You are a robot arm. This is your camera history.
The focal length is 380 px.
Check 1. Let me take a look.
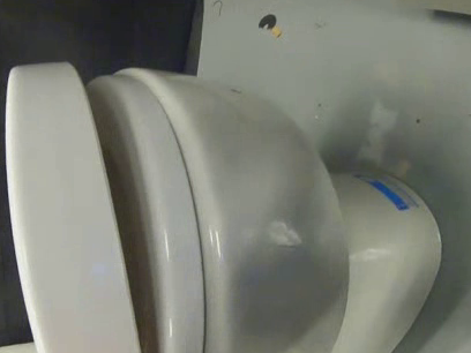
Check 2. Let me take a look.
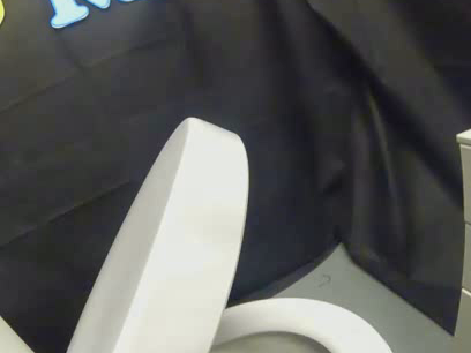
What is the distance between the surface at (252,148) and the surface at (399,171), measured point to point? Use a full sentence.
The surface at (252,148) and the surface at (399,171) are 477 millimeters apart.
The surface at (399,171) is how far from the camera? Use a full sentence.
The surface at (399,171) appears at a camera distance of 1117 millimeters.
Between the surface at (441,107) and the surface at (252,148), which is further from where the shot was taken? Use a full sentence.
Of the pair the surface at (252,148) and the surface at (441,107), the one farther out is the surface at (252,148).
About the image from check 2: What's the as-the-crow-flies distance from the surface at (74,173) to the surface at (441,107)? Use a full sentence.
A straight line from the surface at (74,173) to the surface at (441,107) would be 1033 millimeters long.
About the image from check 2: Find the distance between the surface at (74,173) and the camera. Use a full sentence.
The surface at (74,173) lies at roughly 1006 millimeters from the camera.
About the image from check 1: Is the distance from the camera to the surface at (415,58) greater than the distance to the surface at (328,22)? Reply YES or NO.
NO
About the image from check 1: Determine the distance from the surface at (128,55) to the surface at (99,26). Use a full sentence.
A straight line from the surface at (128,55) to the surface at (99,26) would be 132 millimeters long.
